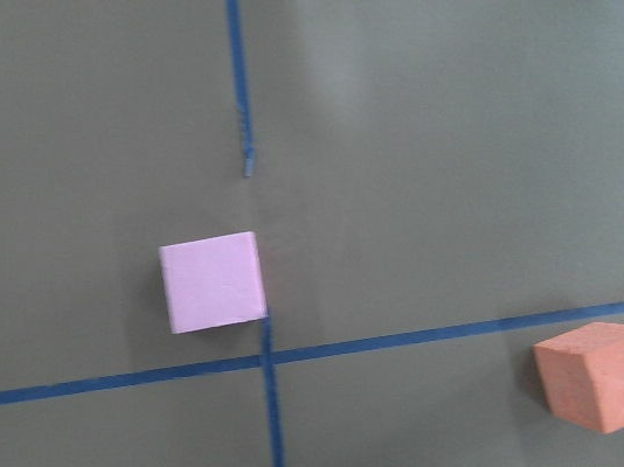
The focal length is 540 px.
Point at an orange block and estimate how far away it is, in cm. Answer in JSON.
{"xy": [587, 376], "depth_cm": 39.1}
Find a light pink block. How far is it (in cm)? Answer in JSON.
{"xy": [214, 281], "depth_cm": 36.4}
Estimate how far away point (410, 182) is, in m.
0.441
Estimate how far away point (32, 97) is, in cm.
41.1
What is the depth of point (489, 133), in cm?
44.9
